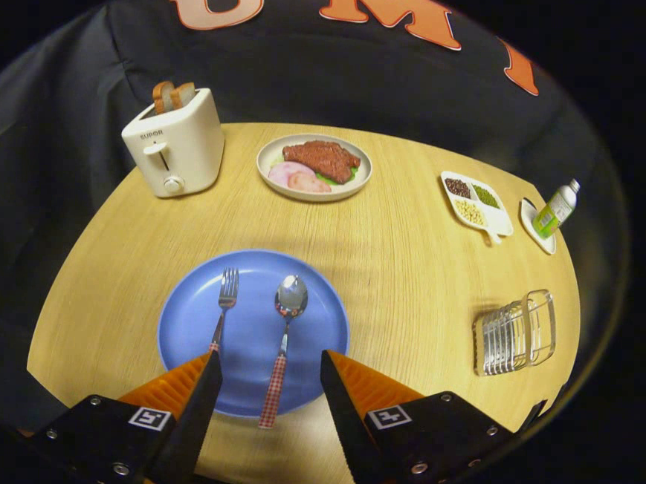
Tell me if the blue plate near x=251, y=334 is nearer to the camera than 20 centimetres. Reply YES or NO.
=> NO
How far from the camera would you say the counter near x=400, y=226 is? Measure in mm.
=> 370 millimetres
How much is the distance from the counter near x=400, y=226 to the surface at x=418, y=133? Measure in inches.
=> 17.0 inches
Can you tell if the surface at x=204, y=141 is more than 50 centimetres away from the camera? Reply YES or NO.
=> NO
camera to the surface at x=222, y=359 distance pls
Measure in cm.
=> 21.6 centimetres
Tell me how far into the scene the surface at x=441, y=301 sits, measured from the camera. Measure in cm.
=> 29.2 centimetres
